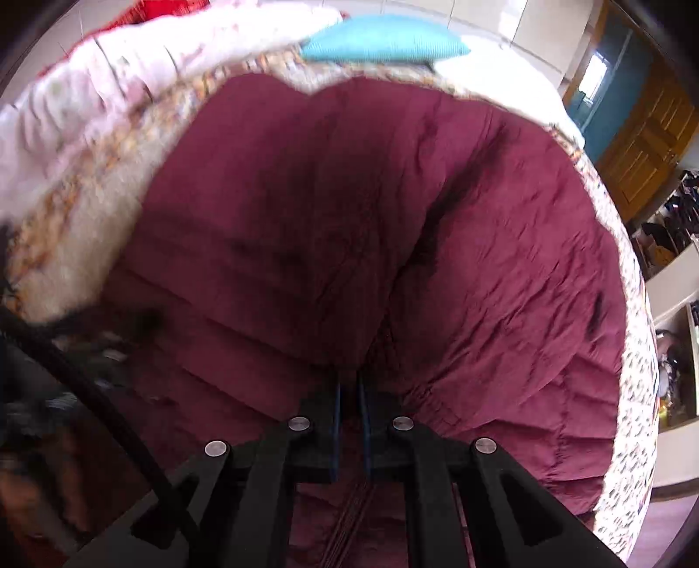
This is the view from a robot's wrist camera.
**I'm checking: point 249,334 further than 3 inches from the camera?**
yes

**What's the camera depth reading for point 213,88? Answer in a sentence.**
Point 213,88 sits about 15.0 inches away.

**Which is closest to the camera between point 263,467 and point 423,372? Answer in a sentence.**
I'd say point 263,467.

